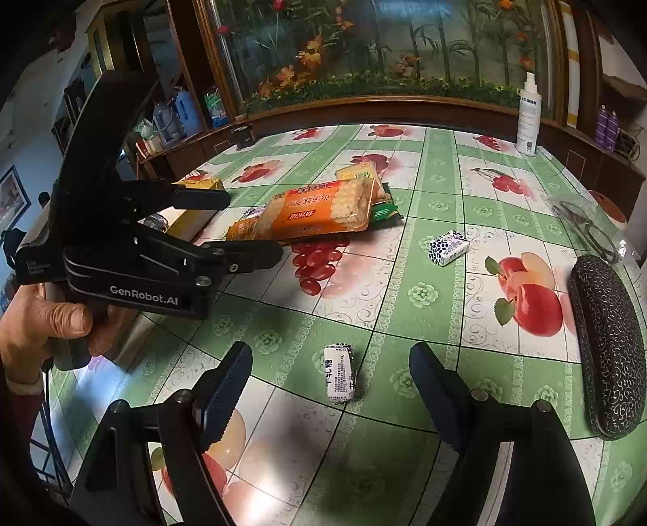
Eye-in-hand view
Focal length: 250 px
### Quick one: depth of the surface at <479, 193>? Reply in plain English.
Relative to the camera, the surface at <479, 193> sits at a depth of 250 mm.

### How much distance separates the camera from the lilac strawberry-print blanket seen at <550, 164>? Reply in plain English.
This image doesn't seem to have a lilac strawberry-print blanket in it.

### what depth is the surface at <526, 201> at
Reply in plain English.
The estimated depth of the surface at <526, 201> from the camera is 231 mm.

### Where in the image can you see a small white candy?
<340, 374>

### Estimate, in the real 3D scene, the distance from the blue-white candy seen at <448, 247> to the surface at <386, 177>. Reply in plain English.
The straight-line distance between the blue-white candy seen at <448, 247> and the surface at <386, 177> is 165 mm.

